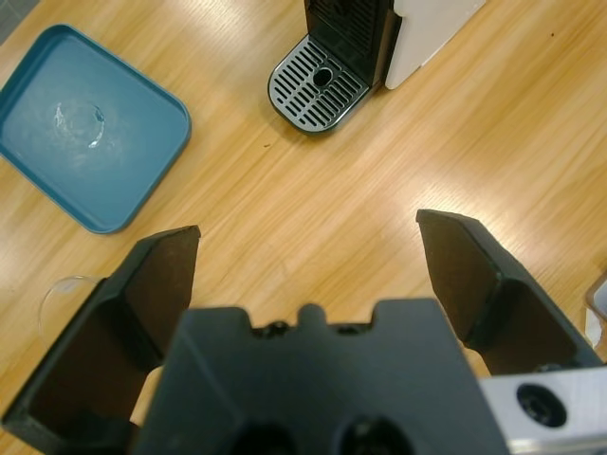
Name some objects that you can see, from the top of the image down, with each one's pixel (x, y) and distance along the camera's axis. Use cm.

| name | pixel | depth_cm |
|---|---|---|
| blue plastic tray | [95, 135] | 31.5 |
| clear glass cup | [60, 303] | 30.9 |

